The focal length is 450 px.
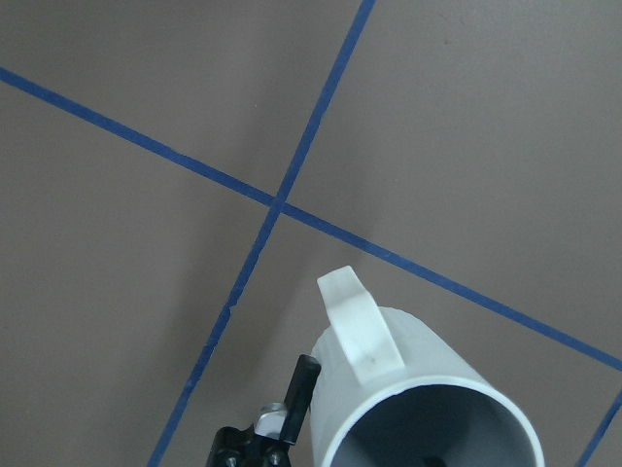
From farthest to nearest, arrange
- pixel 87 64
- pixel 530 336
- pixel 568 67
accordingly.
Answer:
pixel 530 336 → pixel 568 67 → pixel 87 64

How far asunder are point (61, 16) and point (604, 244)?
0.511 m

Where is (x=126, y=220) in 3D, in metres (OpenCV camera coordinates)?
(-0.158, -0.014, 0.388)

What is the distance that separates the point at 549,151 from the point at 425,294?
169 mm

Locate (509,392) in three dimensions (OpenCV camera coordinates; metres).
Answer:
(0.193, 0.152, 0.440)

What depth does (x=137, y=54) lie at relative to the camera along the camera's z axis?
368 millimetres

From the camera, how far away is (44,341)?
0.399 meters

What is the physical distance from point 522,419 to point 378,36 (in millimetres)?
311

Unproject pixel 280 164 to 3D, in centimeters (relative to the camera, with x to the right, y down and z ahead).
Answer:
(-2.7, -6.1, 39.0)

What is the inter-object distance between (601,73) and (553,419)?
1.083 ft

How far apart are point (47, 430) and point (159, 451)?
0.340 ft

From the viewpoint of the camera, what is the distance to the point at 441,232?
1.343 feet

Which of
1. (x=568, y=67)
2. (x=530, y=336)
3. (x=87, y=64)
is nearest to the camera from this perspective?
(x=87, y=64)

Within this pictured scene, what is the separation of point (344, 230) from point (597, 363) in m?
0.285

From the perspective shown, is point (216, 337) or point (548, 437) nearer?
point (216, 337)

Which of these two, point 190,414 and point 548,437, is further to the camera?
point 548,437

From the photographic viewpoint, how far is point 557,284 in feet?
1.395

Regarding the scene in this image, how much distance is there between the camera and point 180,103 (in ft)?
1.233

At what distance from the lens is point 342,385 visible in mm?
176

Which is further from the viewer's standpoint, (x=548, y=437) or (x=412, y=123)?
(x=548, y=437)

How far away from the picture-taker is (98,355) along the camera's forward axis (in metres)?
0.405

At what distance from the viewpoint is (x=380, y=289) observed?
0.414 m

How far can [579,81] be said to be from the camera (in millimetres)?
396
